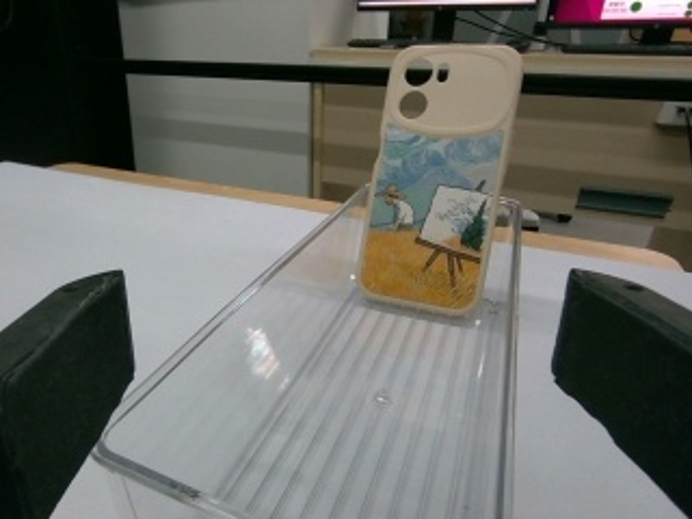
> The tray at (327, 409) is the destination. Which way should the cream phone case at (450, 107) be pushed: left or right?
left
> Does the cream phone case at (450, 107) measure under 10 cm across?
Yep
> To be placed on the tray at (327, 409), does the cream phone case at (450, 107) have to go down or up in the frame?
down
